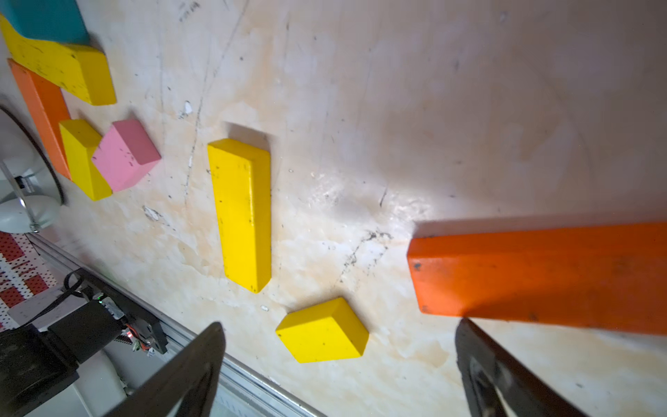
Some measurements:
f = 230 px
Were the photo printed and hung upside down on a wall, which of the long yellow bar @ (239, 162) or the orange block @ (587, 277) would be seen nearer the floor?
the long yellow bar
Which way would you flick the orange block @ (587, 277), left or right from the camera's view, to widen its gap to the long yellow bar?
right
Would a depth camera at this viewpoint give the long yellow bar a lesser depth reading than the orange block @ (587, 277)?
no
Taking the long yellow bar as zero, is the gripper's sideways error toward the camera's left or right?
right
If I tell someone to run a cable straight from the camera to one object, which needs less cable, the long yellow bar or the orange block @ (587, 277)?
the orange block
